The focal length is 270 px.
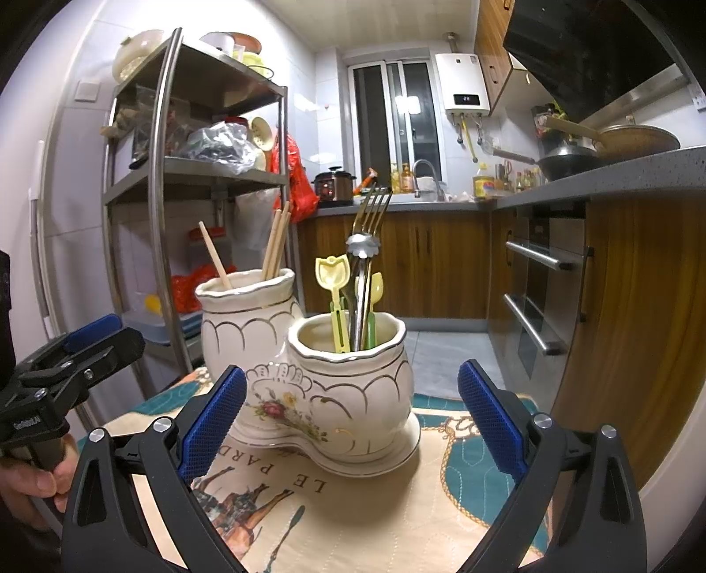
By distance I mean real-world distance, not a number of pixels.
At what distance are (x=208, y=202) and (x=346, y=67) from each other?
2.007m

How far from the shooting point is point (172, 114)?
0.534 metres

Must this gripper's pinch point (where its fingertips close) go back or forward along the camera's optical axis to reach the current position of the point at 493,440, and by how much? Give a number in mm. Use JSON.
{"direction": "back", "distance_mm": 55}

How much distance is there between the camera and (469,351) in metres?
1.350

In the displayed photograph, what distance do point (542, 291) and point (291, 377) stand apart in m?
0.766

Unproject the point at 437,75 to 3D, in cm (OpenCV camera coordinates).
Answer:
(72.7, -187.9, 173.0)

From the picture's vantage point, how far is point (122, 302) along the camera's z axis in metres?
0.626

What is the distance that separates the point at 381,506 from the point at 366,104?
2.593 m

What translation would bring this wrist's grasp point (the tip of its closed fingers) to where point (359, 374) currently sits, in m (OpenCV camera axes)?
(0.003, 0.012, 0.023)

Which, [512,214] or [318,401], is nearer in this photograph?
[318,401]

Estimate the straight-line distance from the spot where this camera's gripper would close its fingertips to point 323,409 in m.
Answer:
0.048

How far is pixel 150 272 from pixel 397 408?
0.938 meters

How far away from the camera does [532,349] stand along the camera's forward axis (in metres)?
0.702

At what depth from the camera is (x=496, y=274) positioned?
128.4cm

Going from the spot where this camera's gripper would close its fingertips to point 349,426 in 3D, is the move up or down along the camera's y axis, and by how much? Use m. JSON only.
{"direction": "down", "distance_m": 0.046}

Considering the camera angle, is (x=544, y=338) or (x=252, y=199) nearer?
(x=544, y=338)

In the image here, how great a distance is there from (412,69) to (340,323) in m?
2.622

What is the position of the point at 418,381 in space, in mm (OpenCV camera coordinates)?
(292, 409, 1152)

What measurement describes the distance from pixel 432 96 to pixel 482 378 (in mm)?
2514

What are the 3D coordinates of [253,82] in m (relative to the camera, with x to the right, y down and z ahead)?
(-0.341, -0.708, 0.673)

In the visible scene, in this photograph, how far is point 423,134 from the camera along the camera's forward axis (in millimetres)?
1952

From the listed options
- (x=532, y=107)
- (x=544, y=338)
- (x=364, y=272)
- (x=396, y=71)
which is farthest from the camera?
(x=396, y=71)

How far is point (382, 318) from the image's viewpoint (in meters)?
0.204

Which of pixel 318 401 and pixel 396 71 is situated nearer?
pixel 318 401

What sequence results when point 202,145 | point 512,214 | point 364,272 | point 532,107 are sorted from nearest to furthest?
1. point 364,272
2. point 202,145
3. point 512,214
4. point 532,107

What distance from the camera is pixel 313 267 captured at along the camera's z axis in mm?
1768

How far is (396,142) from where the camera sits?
203.3 centimetres
